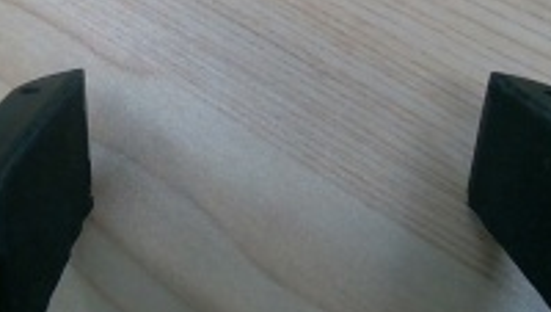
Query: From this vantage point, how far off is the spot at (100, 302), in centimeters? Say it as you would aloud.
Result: Ten centimetres.
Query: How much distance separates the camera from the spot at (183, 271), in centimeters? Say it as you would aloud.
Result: Ten centimetres.
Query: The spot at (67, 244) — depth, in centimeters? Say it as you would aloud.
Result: Eight centimetres.
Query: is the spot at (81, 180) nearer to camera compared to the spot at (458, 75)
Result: Yes.
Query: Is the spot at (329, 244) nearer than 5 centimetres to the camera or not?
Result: No.
